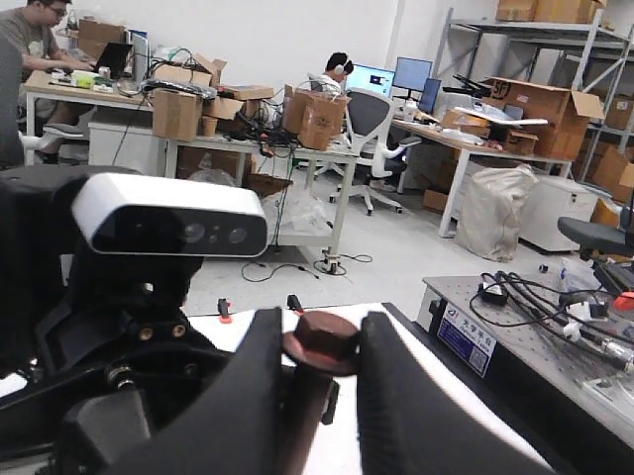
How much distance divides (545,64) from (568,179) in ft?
5.676

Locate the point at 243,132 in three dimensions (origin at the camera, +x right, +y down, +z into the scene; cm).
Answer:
(-43.3, -46.2, 268.7)

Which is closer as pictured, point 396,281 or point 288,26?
point 396,281

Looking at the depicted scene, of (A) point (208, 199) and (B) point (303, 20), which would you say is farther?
(B) point (303, 20)

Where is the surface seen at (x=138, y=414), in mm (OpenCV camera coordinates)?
(-41, 45, 110)

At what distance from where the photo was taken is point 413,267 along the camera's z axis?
331.1cm

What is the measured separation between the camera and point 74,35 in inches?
141.48

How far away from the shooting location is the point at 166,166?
2499 mm

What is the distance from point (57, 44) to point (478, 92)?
12.361 feet

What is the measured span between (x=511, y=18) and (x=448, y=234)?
7.533 ft

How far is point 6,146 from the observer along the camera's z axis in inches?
83.28

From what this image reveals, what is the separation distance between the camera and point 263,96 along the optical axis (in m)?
2.866

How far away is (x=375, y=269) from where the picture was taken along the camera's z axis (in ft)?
10.350

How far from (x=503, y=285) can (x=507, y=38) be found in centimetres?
546.3

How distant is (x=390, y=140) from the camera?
15.444ft

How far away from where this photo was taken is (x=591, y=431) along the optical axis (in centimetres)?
7.9

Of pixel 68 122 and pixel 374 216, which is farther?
pixel 374 216

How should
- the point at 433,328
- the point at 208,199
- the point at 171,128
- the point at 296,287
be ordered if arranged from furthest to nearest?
the point at 296,287 > the point at 171,128 > the point at 433,328 > the point at 208,199

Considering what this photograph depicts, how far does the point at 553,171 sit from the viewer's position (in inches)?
179.28

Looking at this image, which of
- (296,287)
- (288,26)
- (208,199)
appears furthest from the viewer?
(288,26)

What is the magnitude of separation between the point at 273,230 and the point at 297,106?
749mm

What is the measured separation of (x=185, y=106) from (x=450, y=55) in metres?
3.947

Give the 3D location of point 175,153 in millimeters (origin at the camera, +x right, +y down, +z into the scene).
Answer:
(-737, -310, 2453)
